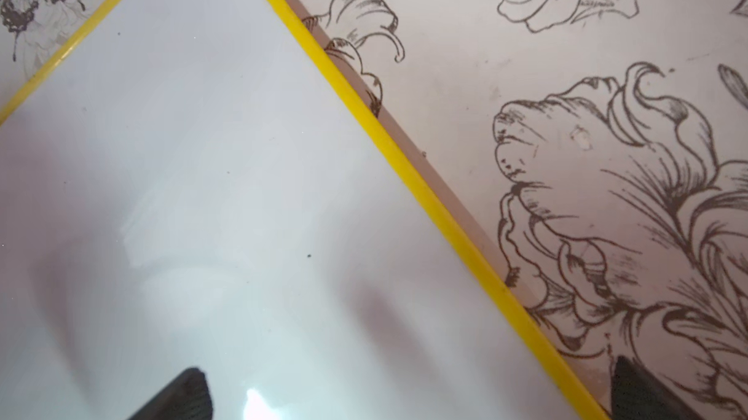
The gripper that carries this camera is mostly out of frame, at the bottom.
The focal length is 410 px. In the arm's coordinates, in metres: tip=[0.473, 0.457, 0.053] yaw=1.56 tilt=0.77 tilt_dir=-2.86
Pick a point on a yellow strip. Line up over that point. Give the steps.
Yellow strip: at (512, 309)
Where the gripper would land: (440, 367)
Gap right in the image ≈ 0.022 m
Gap up in the image ≈ 0.016 m
Image right, in the arm's axes = (cos(yaw), sin(yaw)) = (cos(1.56), sin(1.56)) = (0.011, 1.000)
Image up, in the arm's axes = (-sin(yaw), cos(yaw)) = (-1.000, 0.011)
Move = gap right * image right + gap up * image up = 0.022 * (0.011, 1.000) + 0.016 * (-1.000, 0.011) = (-0.016, 0.022) m
Target = tip + move = (0.473, 0.457) + (-0.016, 0.022) = (0.457, 0.479) m
Length of the move = sqrt((-0.016)^2 + 0.022^2) = 0.027 m
Lined up already (within 0.02 m)? 0.027 >= 0.02, so no
